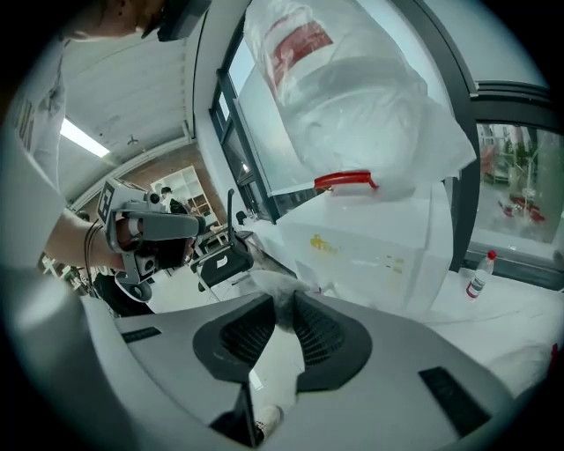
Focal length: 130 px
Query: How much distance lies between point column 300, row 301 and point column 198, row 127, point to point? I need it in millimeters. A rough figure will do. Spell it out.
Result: Three thousand thirty-eight millimetres
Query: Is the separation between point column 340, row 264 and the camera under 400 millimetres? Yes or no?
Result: Yes
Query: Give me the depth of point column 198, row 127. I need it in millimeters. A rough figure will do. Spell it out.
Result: One thousand eight hundred forty-nine millimetres
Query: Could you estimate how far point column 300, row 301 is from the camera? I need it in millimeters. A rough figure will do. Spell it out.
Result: Eighty-eight millimetres
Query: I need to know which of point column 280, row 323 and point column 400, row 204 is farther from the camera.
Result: Point column 400, row 204
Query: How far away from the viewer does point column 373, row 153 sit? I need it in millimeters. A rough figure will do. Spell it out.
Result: One hundred thirty-four millimetres
